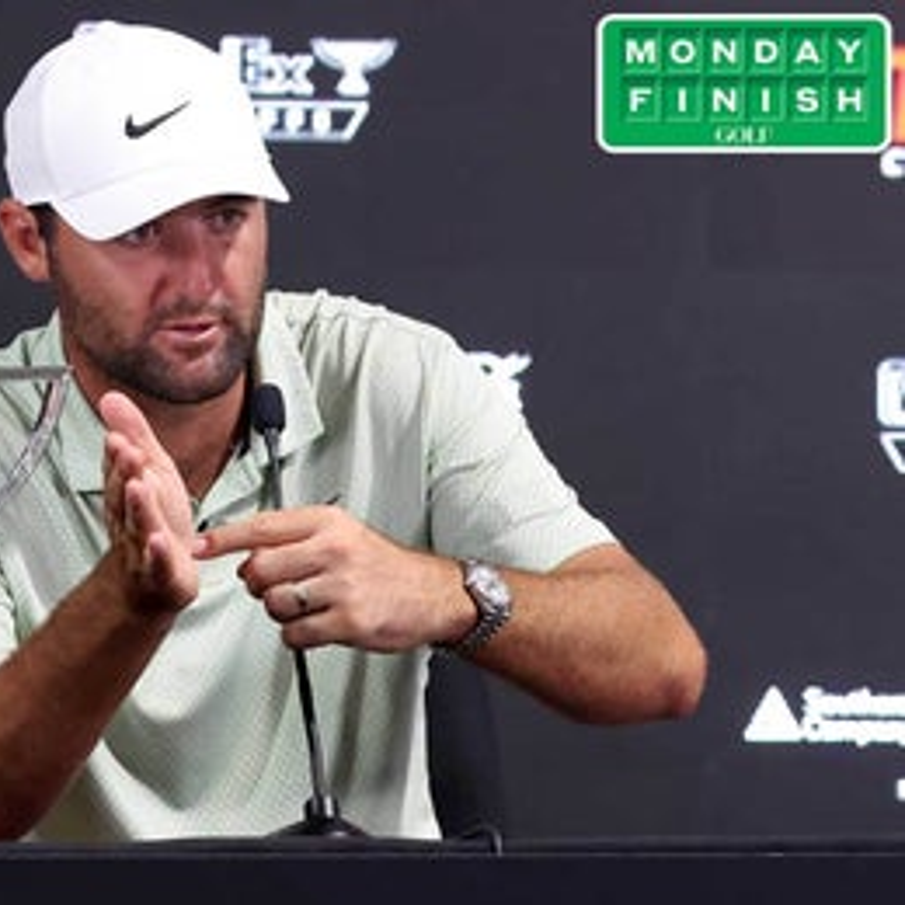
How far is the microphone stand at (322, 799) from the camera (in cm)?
424.8
